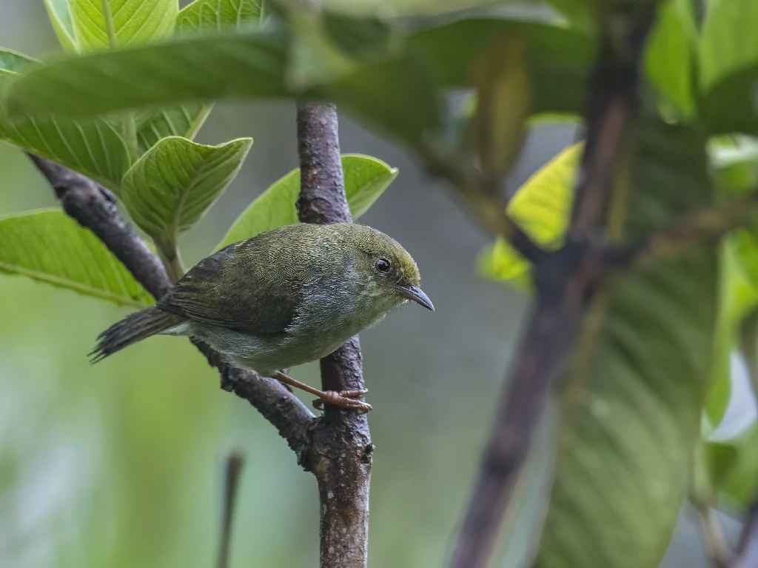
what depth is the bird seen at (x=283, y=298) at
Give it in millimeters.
roughly 345 mm
